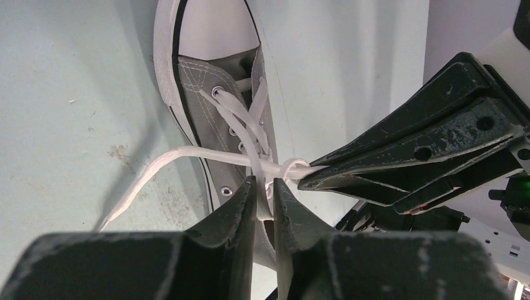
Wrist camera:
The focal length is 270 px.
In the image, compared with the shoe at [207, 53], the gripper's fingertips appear lower.
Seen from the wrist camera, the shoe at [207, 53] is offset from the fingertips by 3.6 cm left.
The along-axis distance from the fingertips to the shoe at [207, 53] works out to 7.9 cm.
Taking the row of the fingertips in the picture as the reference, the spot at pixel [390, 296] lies below it.
